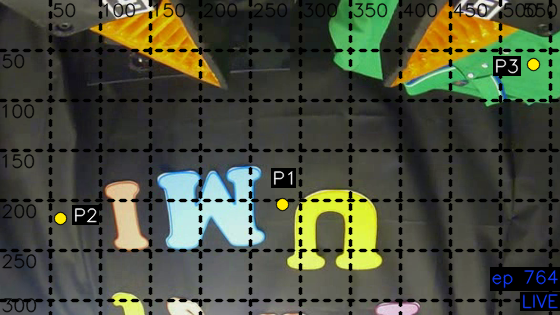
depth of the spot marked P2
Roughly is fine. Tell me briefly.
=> Close to 973 mm.
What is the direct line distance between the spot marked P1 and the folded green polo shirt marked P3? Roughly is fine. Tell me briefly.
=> ~846 mm
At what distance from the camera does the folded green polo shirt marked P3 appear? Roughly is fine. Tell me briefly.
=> The folded green polo shirt marked P3 sits about 300 mm away.
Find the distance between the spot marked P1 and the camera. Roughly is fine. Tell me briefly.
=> Depth: 1004 mm.
